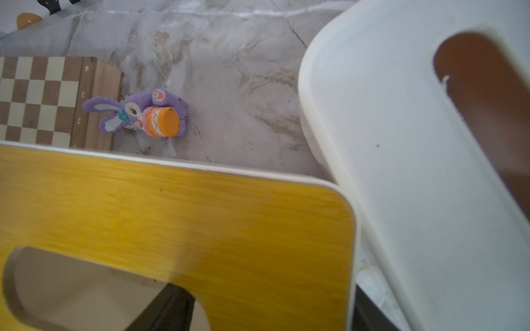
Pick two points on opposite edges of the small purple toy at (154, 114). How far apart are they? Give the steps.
True span: about 9.1 cm
Opposite edges: (99, 122), (186, 110)
Span in the image = sqrt((186 - 99)^2 + (122 - 110)^2) = 88 px
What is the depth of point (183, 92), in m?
0.20
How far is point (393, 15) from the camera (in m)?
0.07
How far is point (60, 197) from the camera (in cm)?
9.2
